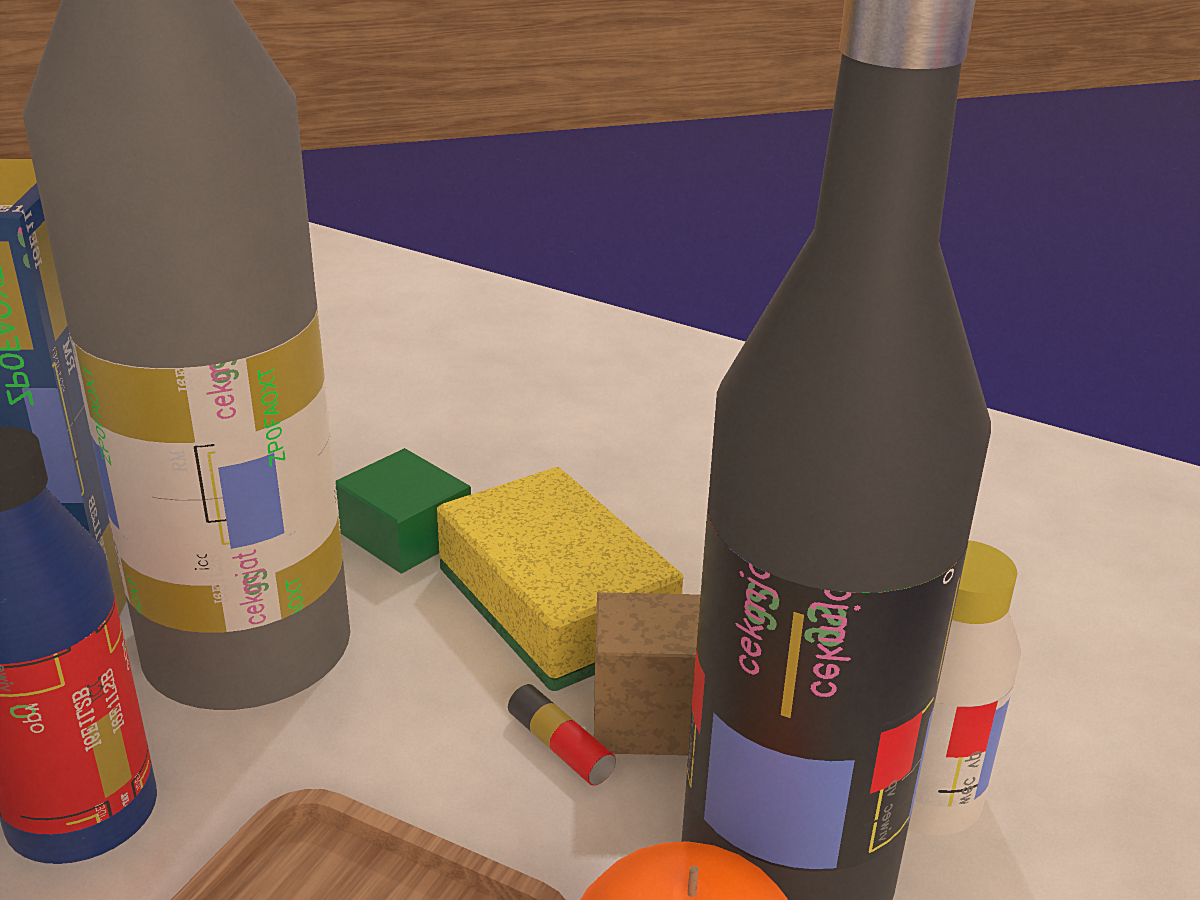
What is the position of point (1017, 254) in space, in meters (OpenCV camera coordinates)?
(0.854, -0.400, 2.636)

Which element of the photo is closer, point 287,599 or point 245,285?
point 245,285

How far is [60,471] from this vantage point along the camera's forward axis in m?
0.51

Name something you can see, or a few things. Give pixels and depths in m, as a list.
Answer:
- sponge (546,567): 0.544 m
- bottle (842,492): 0.331 m

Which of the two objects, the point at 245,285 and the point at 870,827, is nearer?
the point at 870,827

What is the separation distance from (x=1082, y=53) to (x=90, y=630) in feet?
12.32

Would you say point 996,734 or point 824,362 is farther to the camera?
point 996,734

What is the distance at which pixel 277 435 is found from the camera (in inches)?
18.39

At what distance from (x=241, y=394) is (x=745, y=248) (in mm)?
2257

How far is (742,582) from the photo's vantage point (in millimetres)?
363

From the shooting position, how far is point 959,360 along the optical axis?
0.34m

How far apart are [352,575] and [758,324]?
11.98 inches

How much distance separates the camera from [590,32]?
316.6cm

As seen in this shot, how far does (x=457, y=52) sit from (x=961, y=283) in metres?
1.35

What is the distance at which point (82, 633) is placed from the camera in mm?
413

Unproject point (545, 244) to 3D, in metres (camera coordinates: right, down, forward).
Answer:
(-0.111, -0.419, 2.627)

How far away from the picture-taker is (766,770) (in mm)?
388

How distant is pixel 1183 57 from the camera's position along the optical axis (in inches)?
147.66
